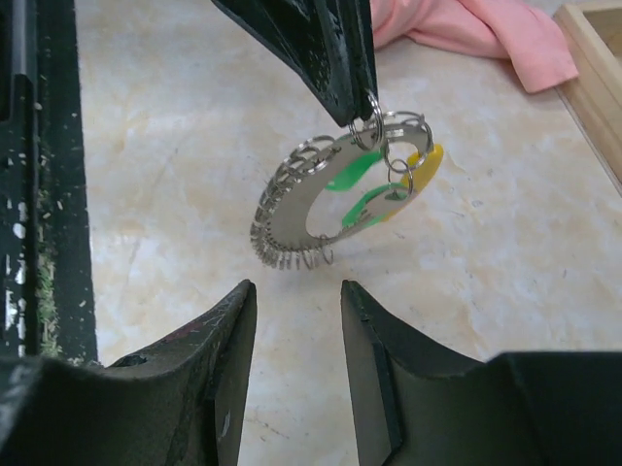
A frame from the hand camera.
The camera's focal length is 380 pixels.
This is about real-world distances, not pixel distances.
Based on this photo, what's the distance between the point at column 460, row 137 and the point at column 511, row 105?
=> 7.8 centimetres
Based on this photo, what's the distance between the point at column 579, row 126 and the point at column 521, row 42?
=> 10.3 centimetres
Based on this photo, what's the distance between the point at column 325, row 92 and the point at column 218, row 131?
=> 20.9 centimetres
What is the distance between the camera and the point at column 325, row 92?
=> 13.5 centimetres
